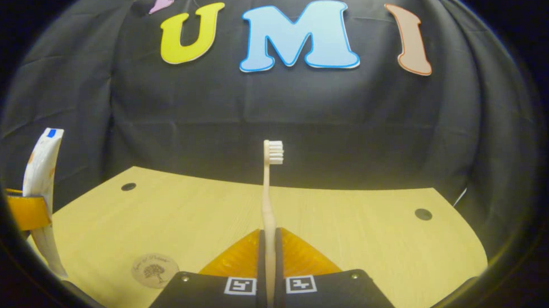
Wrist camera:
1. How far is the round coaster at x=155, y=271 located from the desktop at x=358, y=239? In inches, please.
15.0
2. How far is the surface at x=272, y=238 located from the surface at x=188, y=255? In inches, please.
9.1
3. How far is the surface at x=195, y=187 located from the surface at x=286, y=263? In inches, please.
18.3
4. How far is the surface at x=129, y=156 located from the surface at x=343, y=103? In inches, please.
37.4
